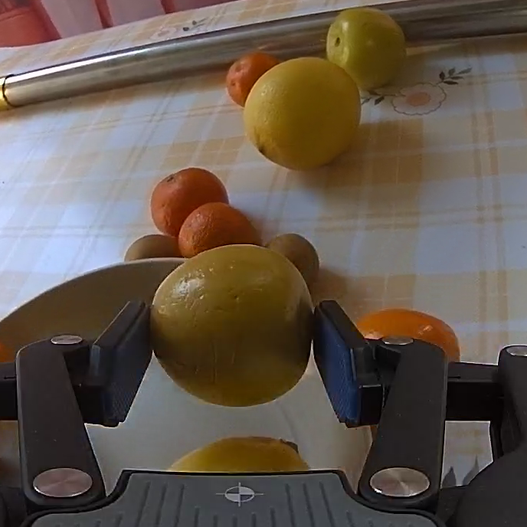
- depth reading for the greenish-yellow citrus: 11.8 centimeters
